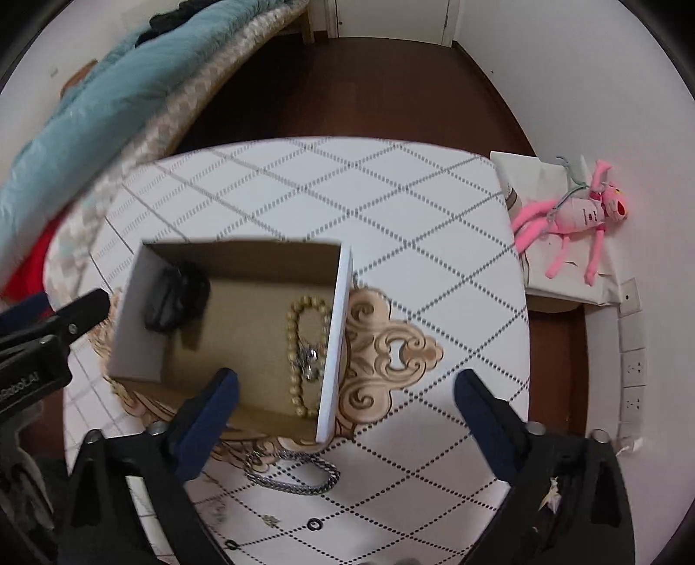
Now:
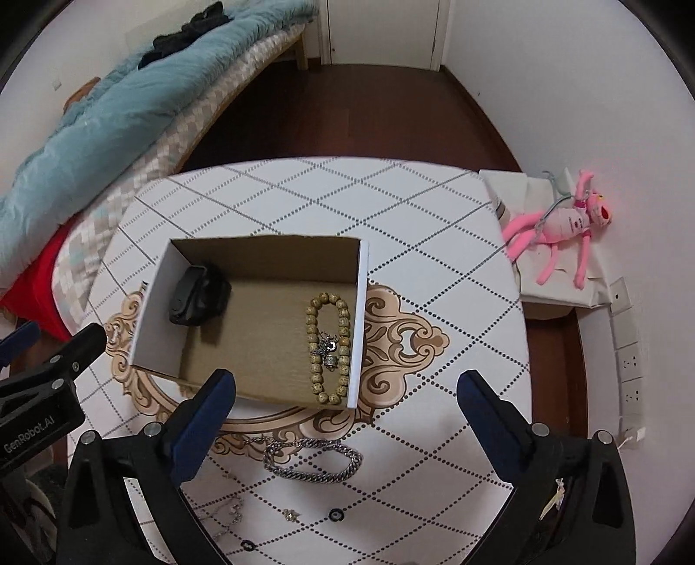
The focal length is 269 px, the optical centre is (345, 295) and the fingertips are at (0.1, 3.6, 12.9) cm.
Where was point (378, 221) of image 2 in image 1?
[372, 211]
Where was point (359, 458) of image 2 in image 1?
[338, 473]
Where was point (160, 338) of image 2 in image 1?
[136, 344]
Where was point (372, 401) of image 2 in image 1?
[354, 416]
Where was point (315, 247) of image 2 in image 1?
[293, 250]
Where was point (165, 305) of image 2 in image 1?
[140, 310]
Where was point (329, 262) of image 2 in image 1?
[311, 265]
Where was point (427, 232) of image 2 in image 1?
[427, 226]
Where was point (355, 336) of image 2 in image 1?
[330, 350]
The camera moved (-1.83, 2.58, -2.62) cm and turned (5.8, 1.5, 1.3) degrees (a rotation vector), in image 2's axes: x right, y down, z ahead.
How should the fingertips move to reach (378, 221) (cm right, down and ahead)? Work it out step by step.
Match in image 1: (372, 211)
Lens distortion: small
Without the rotation = (372, 211) rotated by (-5.8, -1.5, -1.3) degrees = (363, 240)
Disparity in y = 240 - 221 = 19 px
Pixels from centre = 240 - 295 = -55 px
Depth = (focal length * move down - pixels from centre * move ahead) / disparity = (269 * 2.58 - (-55) * (-2.62)) / 19 = (694.02 - 144.1) / 19 = 549.92 / 19 = 28.9 cm
Right of the camera ~ 3.7 cm
Down from the camera ~ -8.2 cm
From the fingertips = (right, down, depth) - fingertips = (3.7, -8.2, 28.9) - (0.1, 3.6, 12.9) = (3.6, -11.8, 16.0) cm
Between the fingers? no
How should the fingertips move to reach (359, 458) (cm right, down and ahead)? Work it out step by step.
Match in image 1: (338, 473)
Lens distortion: too large to triangulate
Estimated depth ~ 19.0 cm
Right of the camera ~ 1.2 cm
Down from the camera ~ 13.3 cm
From the fingertips = (right, down, depth) - fingertips = (1.2, 13.3, 19.0) - (0.1, 3.6, 12.9) = (1.1, 9.7, 6.1) cm
Between the fingers? no
